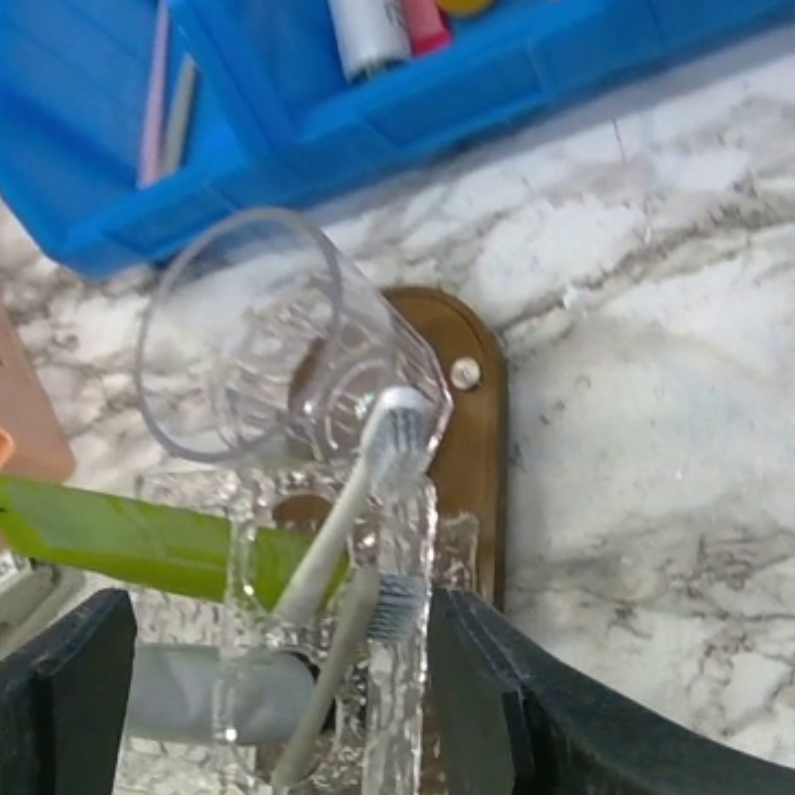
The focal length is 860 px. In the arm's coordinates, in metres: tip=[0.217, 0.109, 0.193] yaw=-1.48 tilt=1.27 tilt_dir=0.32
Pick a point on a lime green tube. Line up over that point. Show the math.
Lime green tube: pixel (133, 541)
Spot straight below the gripper: (610, 683)
Gap right in the image ~ -0.082 m
Gap up in the image ~ 0.034 m
Image right, in the arm's axes = (cos(yaw), sin(yaw)) = (cos(-1.48), sin(-1.48)) = (0.091, -0.996)
Image up, in the arm's axes = (-sin(yaw), cos(yaw)) = (0.996, 0.091)
Move = gap right * image right + gap up * image up = -0.082 * (0.091, -0.996) + 0.034 * (0.996, 0.091) = (0.026, 0.085) m
Target = tip + move = (0.217, 0.109) + (0.026, 0.085) = (0.243, 0.194) m
Distance to move = sqrt(0.026**2 + 0.085**2) = 0.089 m
Lined up already (within 0.02 m)? 0.089 >= 0.02, so no
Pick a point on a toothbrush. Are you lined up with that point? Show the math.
Toothbrush: pixel (395, 430)
Spot straight below the gripper: (610, 683)
Gap right in the image ~ 0.007 m (measured in the arm's xy plane; from this camera angle, the point appears left of the landing spot)
Gap up in the image ~ 0.042 m
Image right, in the arm's axes = (cos(yaw), sin(yaw)) = (cos(-1.48), sin(-1.48)) = (0.091, -0.996)
Image up, in the arm's axes = (-sin(yaw), cos(yaw)) = (0.996, 0.091)
Move = gap right * image right + gap up * image up = 0.007 * (0.091, -0.996) + 0.042 * (0.996, 0.091) = (0.042, -0.003) m
Target = tip + move = (0.217, 0.109) + (0.042, -0.003) = (0.259, 0.106) m
Distance to move = sqrt(0.042**2 + (-0.003)**2) = 0.042 m
Lined up (within 0.02 m)? 0.042 >= 0.02, so no
